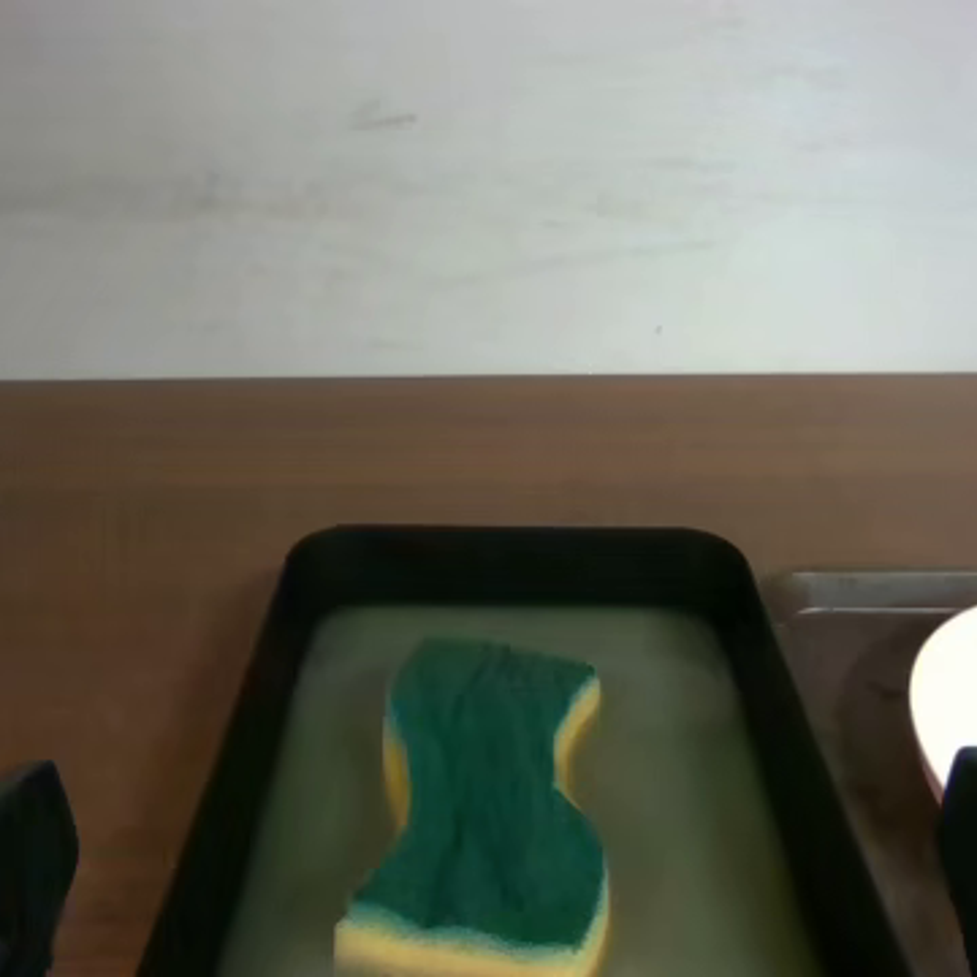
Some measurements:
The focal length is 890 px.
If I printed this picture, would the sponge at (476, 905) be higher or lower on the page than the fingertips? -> lower
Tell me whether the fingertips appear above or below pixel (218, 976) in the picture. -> above
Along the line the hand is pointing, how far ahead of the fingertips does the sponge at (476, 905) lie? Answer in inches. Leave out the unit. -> 3.5
